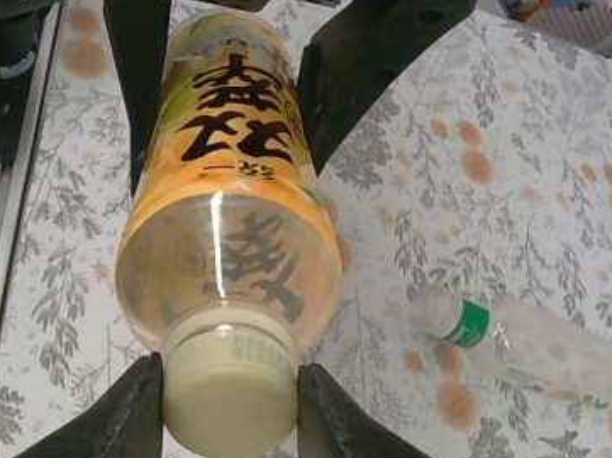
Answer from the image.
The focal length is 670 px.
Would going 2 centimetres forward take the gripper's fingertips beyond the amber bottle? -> nope
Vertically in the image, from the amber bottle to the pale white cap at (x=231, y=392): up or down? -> down
